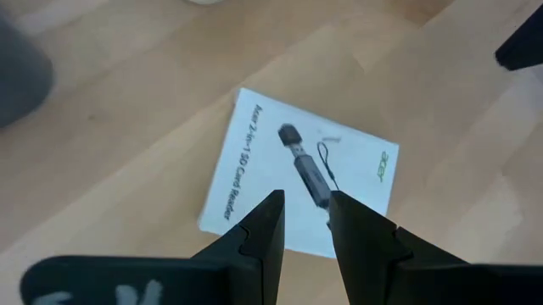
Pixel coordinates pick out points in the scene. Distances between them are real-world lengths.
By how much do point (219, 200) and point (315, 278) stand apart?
0.09 m

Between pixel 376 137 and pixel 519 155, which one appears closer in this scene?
pixel 376 137

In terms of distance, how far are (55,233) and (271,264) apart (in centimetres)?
13.0

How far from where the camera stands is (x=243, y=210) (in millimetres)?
149

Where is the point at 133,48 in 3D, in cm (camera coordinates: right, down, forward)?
(-8.1, -6.1, 15.7)

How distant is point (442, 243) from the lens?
209 mm

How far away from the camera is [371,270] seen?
0.219ft

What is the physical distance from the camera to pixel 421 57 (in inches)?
8.59

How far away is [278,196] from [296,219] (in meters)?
0.06

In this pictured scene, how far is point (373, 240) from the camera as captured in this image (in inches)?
2.59

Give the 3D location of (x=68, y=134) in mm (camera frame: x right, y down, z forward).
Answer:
(-109, -11, 144)

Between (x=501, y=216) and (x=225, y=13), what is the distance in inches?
10.66

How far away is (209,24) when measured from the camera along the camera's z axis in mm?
171

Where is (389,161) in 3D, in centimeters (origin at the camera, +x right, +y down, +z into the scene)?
(7.8, 0.4, 18.3)

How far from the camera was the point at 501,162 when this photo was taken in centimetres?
23.5

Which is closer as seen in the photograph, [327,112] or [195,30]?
[195,30]

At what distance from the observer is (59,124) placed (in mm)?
143

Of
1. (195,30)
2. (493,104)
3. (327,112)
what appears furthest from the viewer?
(493,104)

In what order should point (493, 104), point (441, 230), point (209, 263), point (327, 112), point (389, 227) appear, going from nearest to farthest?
point (209, 263) < point (389, 227) < point (327, 112) < point (441, 230) < point (493, 104)

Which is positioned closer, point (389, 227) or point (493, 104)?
point (389, 227)

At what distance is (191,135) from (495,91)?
0.26 m

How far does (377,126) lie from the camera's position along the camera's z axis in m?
0.20

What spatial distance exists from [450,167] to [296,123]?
0.14m
